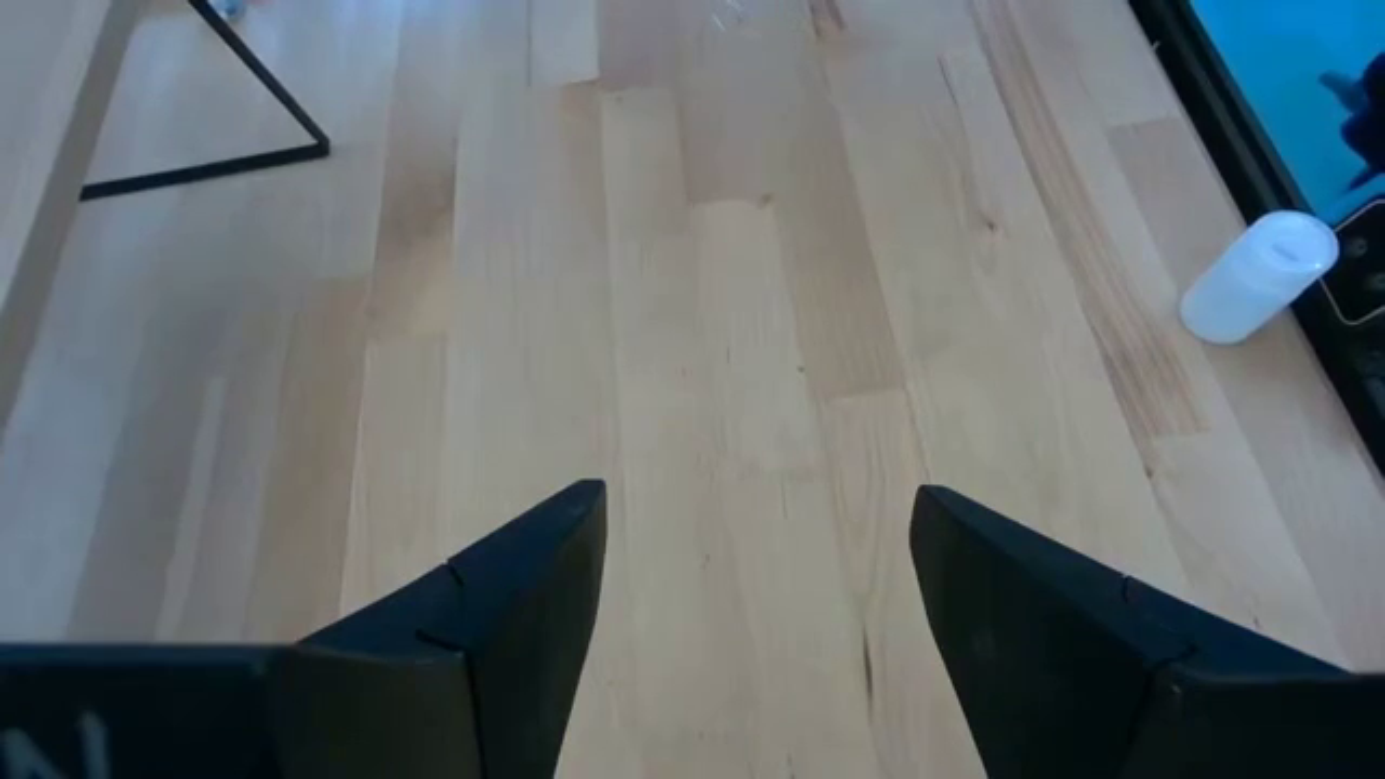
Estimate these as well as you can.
**Compute the depth of the white bottle in camera coordinates. (Unit: inches) Tell me briefly.**
Roughly 11.3 in.

**Wider than 0.8 in? I mean the white bottle. Return a boolean.**
True

